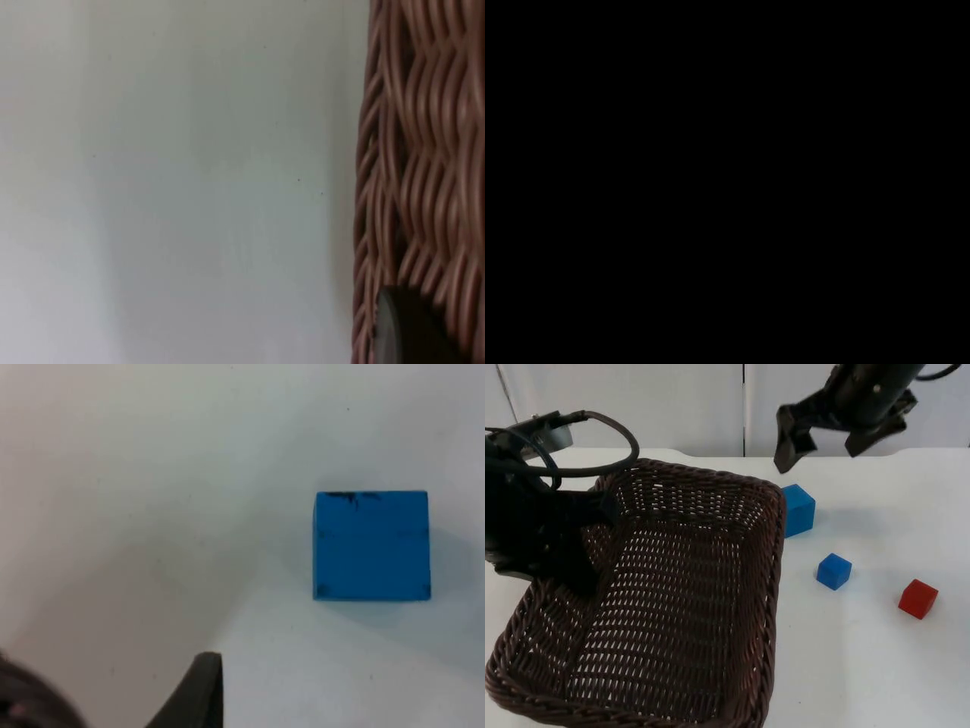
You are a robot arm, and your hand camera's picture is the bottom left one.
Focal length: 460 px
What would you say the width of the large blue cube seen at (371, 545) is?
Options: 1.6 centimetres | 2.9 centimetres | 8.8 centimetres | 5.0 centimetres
5.0 centimetres
